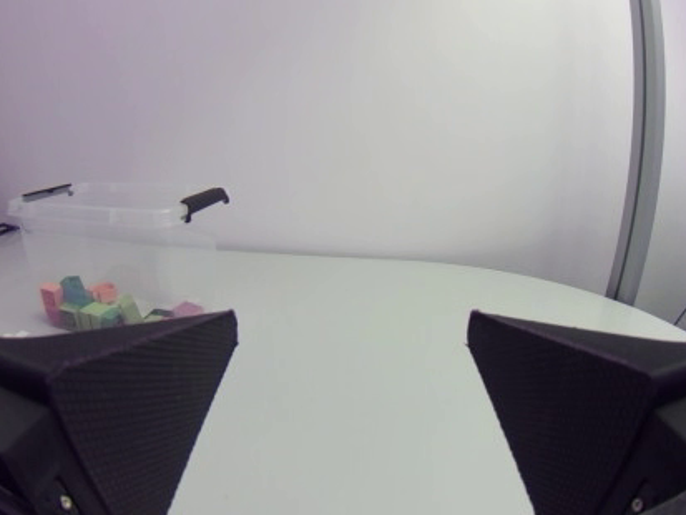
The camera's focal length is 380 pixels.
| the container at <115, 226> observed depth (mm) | 331 |
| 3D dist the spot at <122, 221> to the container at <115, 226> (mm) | 12 |
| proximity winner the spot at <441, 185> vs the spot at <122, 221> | spot at <122, 221> |
